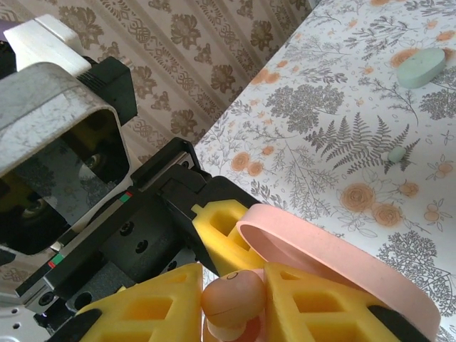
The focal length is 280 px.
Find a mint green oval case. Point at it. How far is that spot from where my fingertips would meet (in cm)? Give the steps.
Where the fingertips would meet: pixel (233, 276), depth ≈ 9.3 cm
Mint green oval case: pixel (420, 67), depth ≈ 36.7 cm
Forward = object depth − fingertip depth = 36.7 − 9.3 = 27.4 cm
Right of the fingertips ≈ 25.4 cm
Down from the fingertips ≈ -17.4 cm
Straight-line distance = √(forward² + right² + down²) = √(27.4² + 25.4² + (-17.4)²) = 41.2 cm
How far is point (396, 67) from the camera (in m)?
0.42
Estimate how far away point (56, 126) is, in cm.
6.3
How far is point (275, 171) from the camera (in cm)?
45.2
